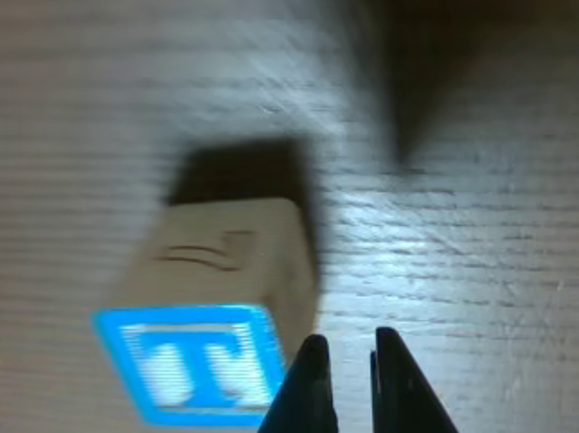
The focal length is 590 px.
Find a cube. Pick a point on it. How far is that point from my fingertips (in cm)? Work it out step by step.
Where the fingertips would meet: pixel (334, 382), depth ≈ 9.5 cm
Cube: pixel (204, 324), depth ≈ 9.5 cm
Forward = object depth − fingertip depth = 9.5 − 9.5 = 0.0 cm
Right of the fingertips ≈ -2.1 cm
Down from the fingertips ≈ -0.9 cm
Straight-line distance = √(forward² + right² + down²) = √(0.0² + (-2.1)² + (-0.9)²) = 2.3 cm
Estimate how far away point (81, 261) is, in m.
0.132
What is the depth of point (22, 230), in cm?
12.9
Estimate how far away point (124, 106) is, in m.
0.110
